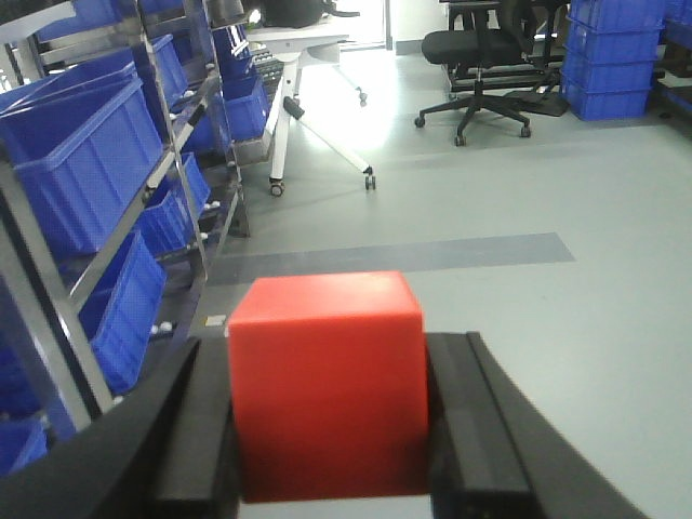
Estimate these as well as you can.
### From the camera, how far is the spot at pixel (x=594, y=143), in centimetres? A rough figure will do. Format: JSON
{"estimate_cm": 268}

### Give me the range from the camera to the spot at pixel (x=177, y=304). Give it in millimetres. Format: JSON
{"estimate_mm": 1378}

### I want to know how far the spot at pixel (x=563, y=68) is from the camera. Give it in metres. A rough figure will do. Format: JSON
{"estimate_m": 3.18}

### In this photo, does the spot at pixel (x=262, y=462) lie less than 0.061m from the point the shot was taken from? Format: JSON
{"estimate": false}

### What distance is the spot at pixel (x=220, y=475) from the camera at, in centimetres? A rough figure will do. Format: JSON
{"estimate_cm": 8}

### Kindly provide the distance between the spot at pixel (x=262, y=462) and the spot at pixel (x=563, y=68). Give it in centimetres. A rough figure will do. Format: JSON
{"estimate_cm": 353}

